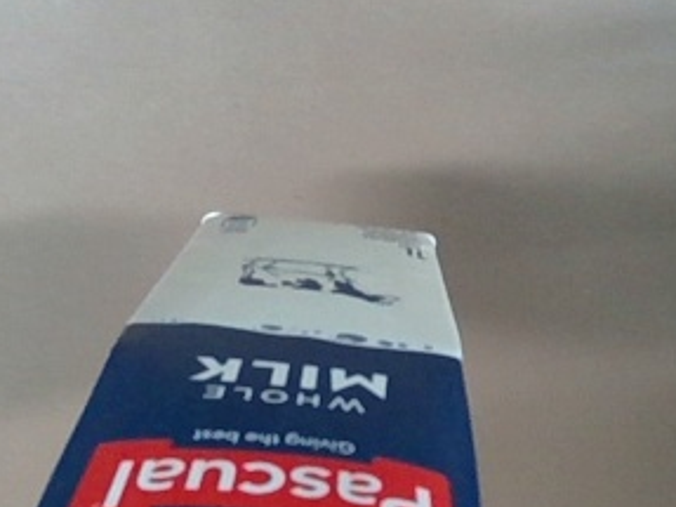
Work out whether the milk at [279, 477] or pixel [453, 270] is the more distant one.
pixel [453, 270]

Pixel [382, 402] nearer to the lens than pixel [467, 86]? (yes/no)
yes

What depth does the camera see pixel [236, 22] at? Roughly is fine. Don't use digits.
forty-three centimetres

